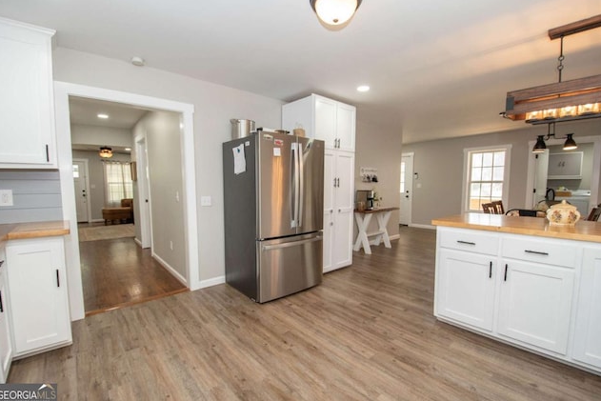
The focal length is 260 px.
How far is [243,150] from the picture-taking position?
282 cm

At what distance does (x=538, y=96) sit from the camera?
191 centimetres

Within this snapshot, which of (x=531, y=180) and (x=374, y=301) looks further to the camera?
(x=531, y=180)

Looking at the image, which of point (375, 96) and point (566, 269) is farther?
point (375, 96)

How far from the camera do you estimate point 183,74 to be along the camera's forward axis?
2896 millimetres

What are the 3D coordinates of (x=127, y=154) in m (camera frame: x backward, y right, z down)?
(-9.26, -6.12, -1.61)

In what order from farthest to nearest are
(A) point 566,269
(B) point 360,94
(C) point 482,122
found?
(C) point 482,122, (B) point 360,94, (A) point 566,269

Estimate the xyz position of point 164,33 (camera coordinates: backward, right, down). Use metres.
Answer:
(-2.09, -1.09, -1.33)

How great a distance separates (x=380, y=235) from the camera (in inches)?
216

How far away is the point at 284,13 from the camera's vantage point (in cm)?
185

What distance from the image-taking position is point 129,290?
315 cm

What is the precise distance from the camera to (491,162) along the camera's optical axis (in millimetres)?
6455

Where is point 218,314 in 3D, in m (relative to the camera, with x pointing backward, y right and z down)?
(-2.55, -0.80, 1.11)

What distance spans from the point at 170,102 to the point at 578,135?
24.0 feet

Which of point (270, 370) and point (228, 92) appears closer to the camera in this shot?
point (270, 370)

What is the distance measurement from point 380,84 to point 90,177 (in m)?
9.62

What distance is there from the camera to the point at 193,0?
1711 mm

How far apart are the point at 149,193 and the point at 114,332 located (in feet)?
9.60

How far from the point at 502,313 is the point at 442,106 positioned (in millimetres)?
3195

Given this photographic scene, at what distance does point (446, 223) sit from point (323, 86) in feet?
6.93

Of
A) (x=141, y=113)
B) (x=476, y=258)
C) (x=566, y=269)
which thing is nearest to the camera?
(x=566, y=269)

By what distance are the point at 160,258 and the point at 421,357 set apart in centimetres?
387

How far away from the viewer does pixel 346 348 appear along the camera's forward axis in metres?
2.04
